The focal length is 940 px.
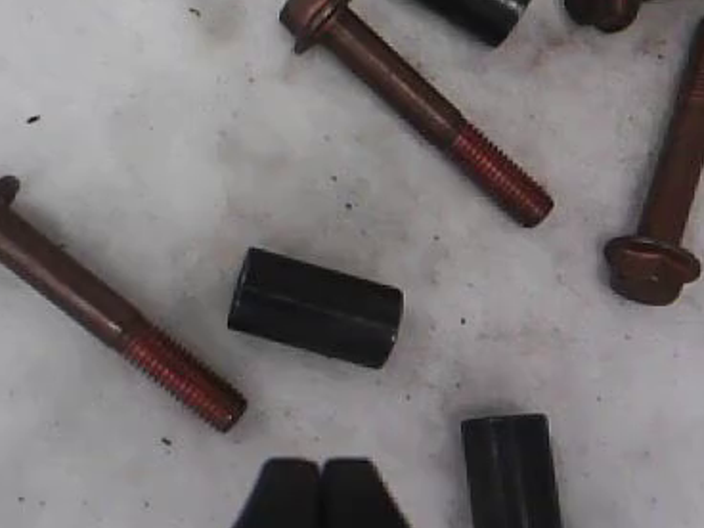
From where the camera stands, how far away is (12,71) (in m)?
0.201

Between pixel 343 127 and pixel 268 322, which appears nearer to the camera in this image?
pixel 268 322

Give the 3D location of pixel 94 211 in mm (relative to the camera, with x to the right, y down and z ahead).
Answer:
(-55, -11, 199)

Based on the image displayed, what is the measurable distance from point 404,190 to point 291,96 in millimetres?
33

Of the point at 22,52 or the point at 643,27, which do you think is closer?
the point at 22,52

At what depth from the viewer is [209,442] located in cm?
19.5

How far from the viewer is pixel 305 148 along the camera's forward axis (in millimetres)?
210

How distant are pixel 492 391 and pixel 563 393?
0.053ft

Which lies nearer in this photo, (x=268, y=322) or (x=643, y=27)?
(x=268, y=322)

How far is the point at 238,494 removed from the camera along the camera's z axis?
194 mm

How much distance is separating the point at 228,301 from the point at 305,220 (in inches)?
0.97

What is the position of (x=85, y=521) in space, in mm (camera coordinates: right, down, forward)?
(-53, 52, 188)

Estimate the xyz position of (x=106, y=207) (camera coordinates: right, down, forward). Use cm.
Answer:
(-5.3, -1.2, 20.0)

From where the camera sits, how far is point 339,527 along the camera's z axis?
0.096m

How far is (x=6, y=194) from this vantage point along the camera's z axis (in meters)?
0.188

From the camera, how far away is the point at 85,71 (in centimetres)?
20.4

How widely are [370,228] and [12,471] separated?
90 millimetres

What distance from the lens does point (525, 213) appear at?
0.692ft

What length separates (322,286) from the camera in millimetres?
191

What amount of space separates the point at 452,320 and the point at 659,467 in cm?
5.5

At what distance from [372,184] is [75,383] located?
0.077 meters
